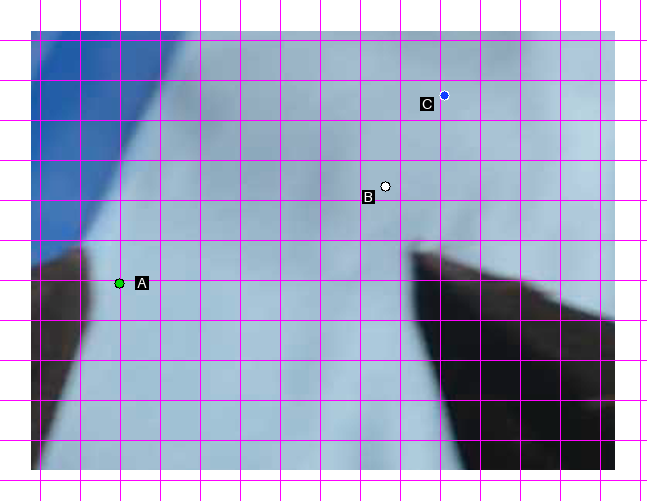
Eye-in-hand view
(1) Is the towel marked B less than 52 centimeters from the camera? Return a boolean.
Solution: true
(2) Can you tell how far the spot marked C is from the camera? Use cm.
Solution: Looks like 33.9 centimeters.
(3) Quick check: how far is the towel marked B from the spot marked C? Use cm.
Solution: It's about 4.2 centimeters.
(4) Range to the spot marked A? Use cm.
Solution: Roughly 29.9 centimeters.
